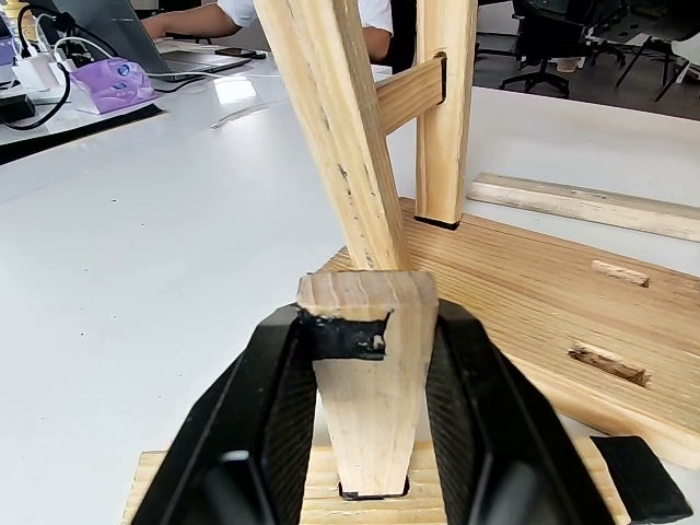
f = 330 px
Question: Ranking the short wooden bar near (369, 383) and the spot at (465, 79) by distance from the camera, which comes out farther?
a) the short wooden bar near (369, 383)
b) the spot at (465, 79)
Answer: b)

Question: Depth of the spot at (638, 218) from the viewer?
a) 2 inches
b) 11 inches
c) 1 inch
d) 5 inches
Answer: b)

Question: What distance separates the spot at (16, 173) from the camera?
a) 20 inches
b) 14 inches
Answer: b)

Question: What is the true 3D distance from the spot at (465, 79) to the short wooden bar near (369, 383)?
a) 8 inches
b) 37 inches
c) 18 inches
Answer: a)

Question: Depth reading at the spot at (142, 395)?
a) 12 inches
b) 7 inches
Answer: b)

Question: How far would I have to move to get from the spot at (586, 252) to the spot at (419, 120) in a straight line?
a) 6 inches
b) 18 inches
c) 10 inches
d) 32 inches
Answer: a)

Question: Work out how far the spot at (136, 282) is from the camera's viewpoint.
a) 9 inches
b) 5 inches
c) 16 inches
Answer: a)

